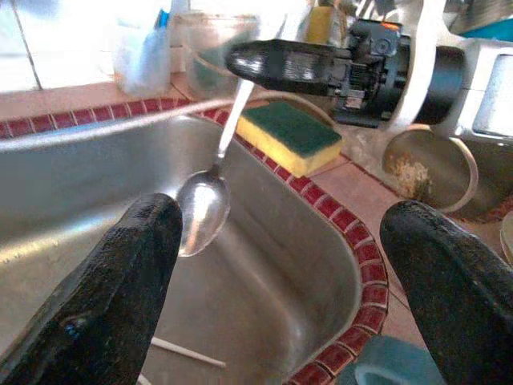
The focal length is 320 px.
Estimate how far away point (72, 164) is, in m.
0.35
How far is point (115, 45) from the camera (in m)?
0.35
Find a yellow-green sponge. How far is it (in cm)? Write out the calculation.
Position in the image: (280, 130)
Edge pixels: (253, 108), (326, 162)
Size in pixels = √((326 − 253)² + (162 − 108)²) = 91 px
True size ≈ 9.9 cm
Depth = focal length × true size ÷ size in pixels = 320 × 9.9 ÷ 91 = 34.8 cm
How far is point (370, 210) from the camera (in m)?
0.30
